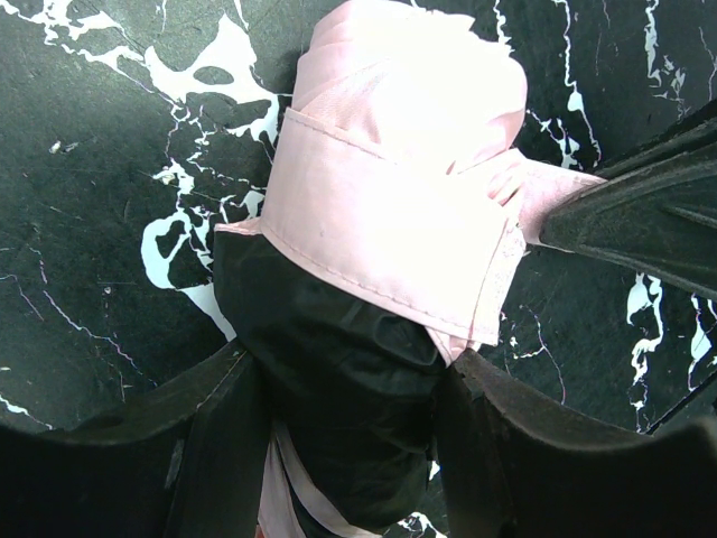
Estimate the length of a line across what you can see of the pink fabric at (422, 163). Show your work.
Physical span ≈ 6.8 cm
Opposite edges: (350, 291), (492, 42)
Span in pixels = sqrt((492 - 350)^2 + (291 - 42)^2) = 287 px
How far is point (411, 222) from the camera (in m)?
0.104
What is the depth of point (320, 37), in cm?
11.5
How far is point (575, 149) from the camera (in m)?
0.180
